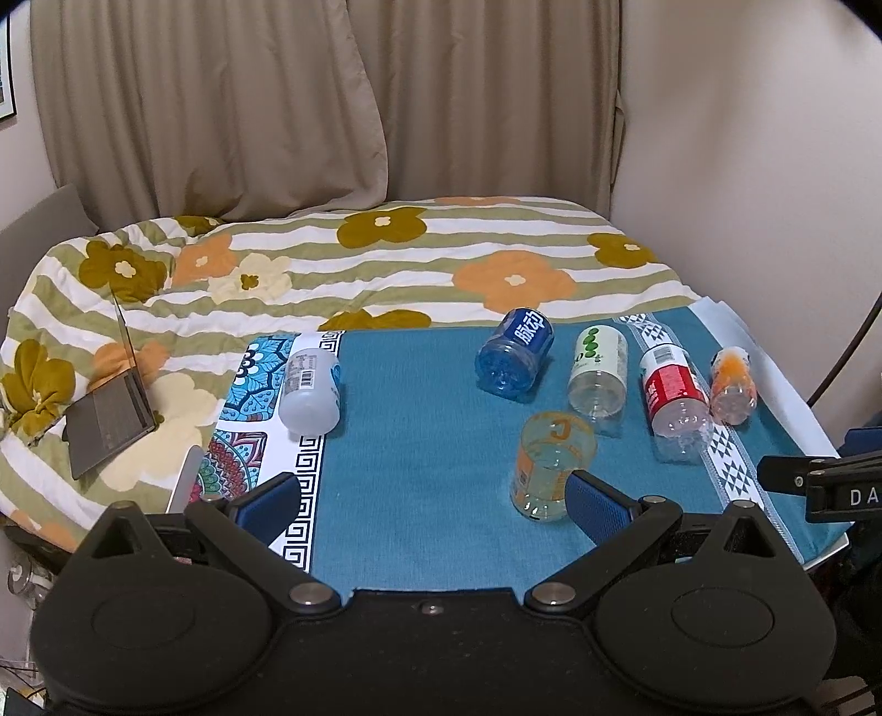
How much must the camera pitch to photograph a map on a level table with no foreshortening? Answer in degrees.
49
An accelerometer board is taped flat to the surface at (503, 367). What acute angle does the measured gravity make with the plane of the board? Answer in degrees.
4
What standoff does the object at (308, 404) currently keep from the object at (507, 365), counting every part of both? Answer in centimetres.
13.6
